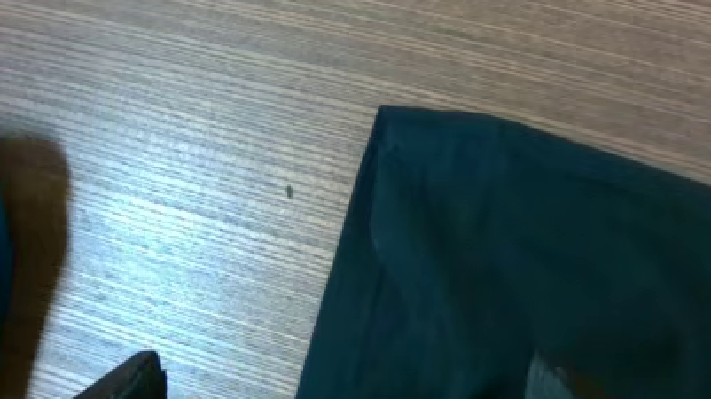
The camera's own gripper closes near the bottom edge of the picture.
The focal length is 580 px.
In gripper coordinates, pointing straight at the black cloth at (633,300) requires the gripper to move down.
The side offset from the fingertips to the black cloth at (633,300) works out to 10.0 cm to the right.
